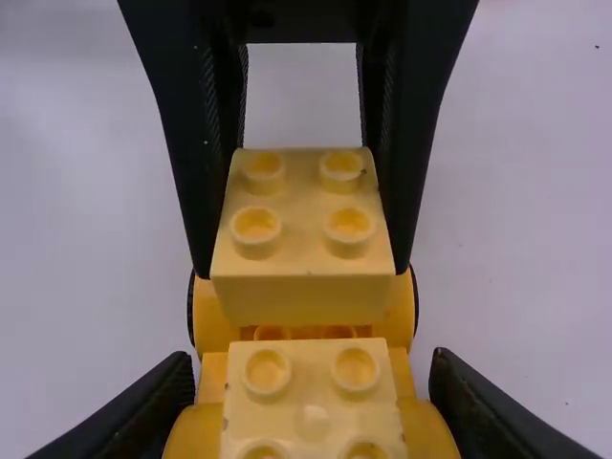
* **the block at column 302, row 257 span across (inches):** 1.3
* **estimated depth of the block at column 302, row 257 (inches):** 2.7
